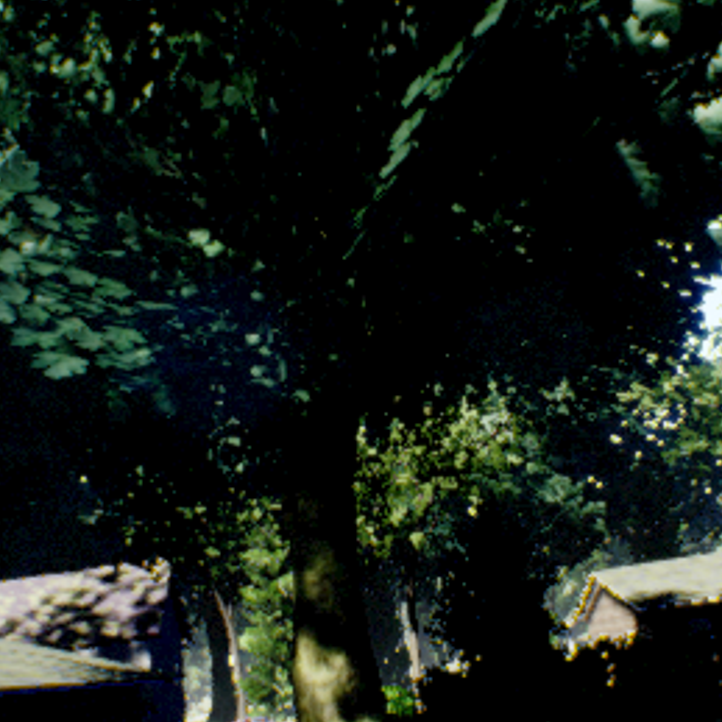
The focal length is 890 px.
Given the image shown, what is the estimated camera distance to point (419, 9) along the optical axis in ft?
31.7

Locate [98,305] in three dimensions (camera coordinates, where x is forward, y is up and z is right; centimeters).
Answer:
(1327, 82, -384)

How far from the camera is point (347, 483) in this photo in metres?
18.5

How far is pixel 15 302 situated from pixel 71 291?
2.03 m

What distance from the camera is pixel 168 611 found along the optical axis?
52390 millimetres

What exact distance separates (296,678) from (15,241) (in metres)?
9.64

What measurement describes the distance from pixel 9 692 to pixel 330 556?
21.0 feet

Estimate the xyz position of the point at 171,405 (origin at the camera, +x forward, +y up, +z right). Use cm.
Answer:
(1585, -78, -332)

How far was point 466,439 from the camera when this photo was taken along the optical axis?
6018 cm

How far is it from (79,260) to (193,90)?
3.21 meters

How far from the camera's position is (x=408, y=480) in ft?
206

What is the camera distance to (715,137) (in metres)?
9.23

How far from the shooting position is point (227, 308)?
13238 millimetres

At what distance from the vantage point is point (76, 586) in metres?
50.4

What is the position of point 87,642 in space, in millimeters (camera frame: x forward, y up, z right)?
(45665, -14189, -13712)

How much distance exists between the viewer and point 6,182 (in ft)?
47.2
